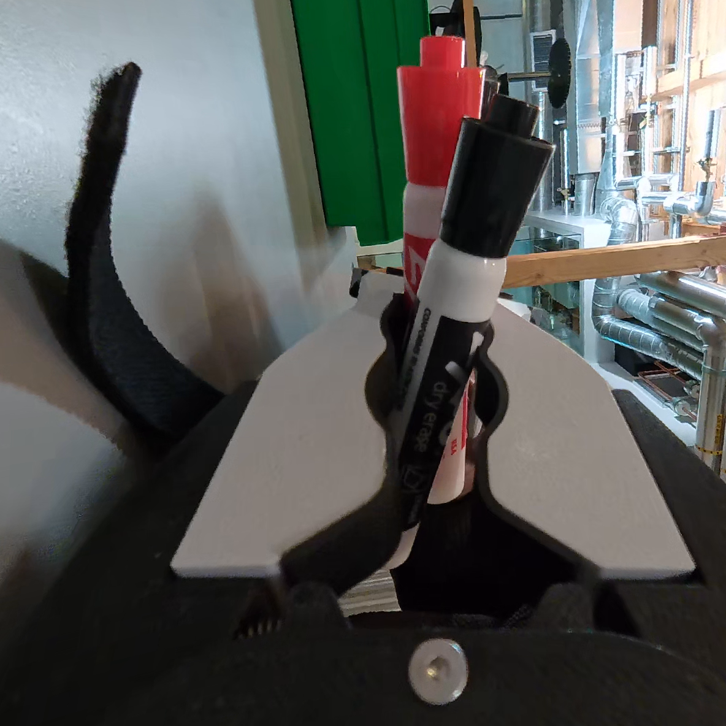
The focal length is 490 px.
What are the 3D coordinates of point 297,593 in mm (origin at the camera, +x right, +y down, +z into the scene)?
(-7, 28, 64)

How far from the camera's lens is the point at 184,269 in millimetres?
149

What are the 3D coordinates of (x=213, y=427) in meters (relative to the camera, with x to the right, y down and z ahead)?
(-0.024, 0.011, 0.091)

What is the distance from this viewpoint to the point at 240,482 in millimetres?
80

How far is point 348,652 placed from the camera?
0.178ft

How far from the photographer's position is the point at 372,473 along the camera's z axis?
78 millimetres

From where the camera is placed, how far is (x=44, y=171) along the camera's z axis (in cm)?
9.7

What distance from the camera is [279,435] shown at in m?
0.088

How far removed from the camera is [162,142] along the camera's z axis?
14.4cm

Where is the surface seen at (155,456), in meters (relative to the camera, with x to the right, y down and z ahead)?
(-0.045, 0.021, 0.123)

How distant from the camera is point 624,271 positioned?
2.834 metres

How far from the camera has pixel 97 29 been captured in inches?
4.62
